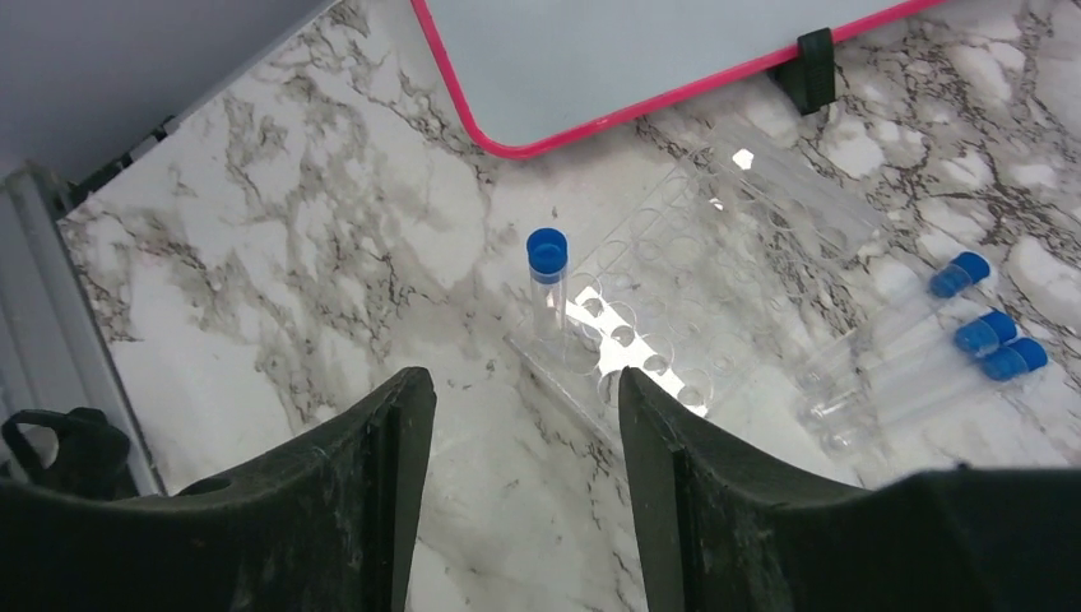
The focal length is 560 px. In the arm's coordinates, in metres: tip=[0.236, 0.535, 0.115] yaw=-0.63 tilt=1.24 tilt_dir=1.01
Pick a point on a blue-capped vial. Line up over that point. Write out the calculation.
Blue-capped vial: at (547, 274)
Where the gripper would land: (579, 432)
Offset right in the image ≈ 0.004 m
Offset up in the image ≈ 0.037 m
Image right, in the arm's axes = (cos(yaw), sin(yaw)) = (cos(-0.63), sin(-0.63)) = (0.808, -0.589)
Image up, in the arm's axes = (-sin(yaw), cos(yaw)) = (0.589, 0.808)
Move = offset right × image right + offset up × image up = 0.004 × (0.808, -0.589) + 0.037 × (0.589, 0.808) = (0.025, 0.028) m
Goal = tip + move = (0.236, 0.535) + (0.025, 0.028) = (0.261, 0.563) m
Length of the move = √(0.025² + 0.028²) = 0.038 m
Lined up before moving (within 0.02 m)? 0.038 ≥ 0.02, so no
